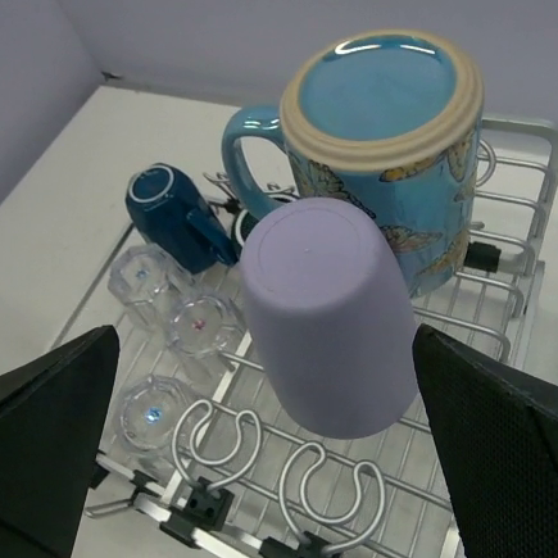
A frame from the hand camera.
Any idea how wide the tumbler is? Answer: 2.4 inches.
Work out how far the tumbler is from the camera's viewpoint. Answer: 6.6 inches.
